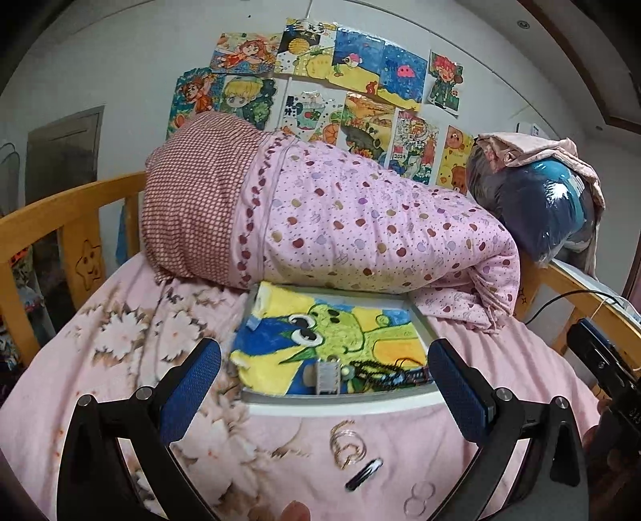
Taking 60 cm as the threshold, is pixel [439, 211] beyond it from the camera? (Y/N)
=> N
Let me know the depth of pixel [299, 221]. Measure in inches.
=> Its depth is about 17.4 in.
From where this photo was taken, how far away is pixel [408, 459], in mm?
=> 227 mm from the camera.
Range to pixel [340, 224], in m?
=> Pixel [340, 224] sits about 0.438 m away.
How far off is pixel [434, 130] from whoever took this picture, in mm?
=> The depth is 1051 mm.
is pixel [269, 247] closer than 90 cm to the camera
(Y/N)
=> Y
